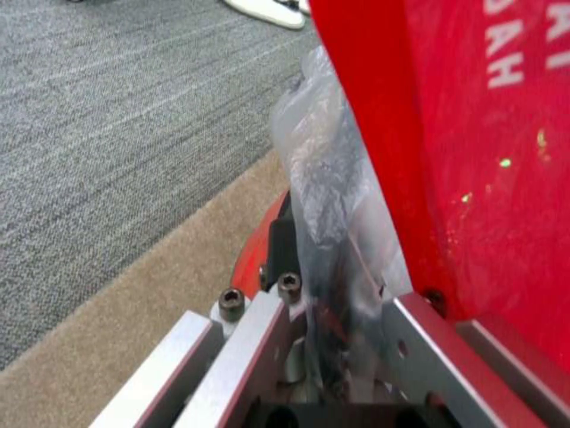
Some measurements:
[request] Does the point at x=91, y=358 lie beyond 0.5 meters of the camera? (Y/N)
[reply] N
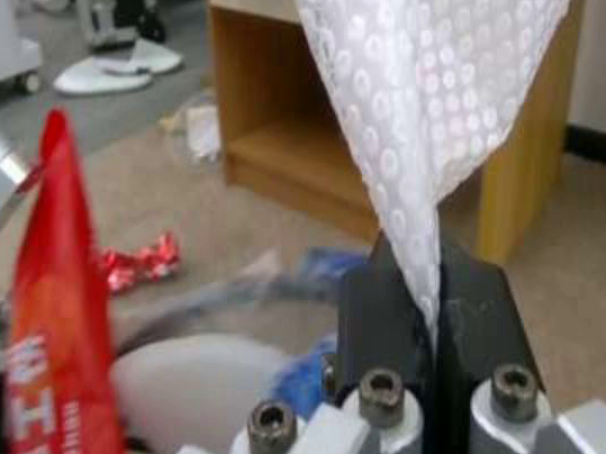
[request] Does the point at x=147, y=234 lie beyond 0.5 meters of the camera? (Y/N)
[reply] Y
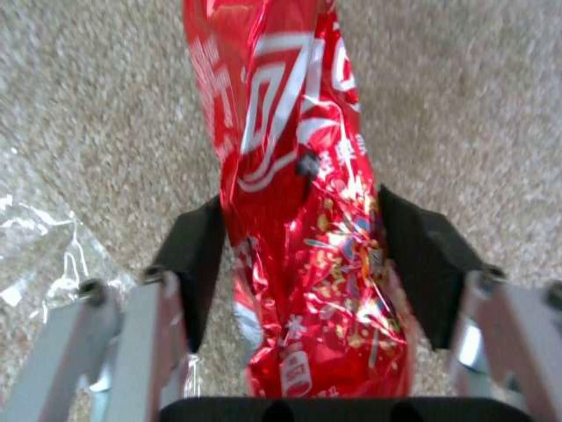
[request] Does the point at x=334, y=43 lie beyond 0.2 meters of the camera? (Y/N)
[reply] N
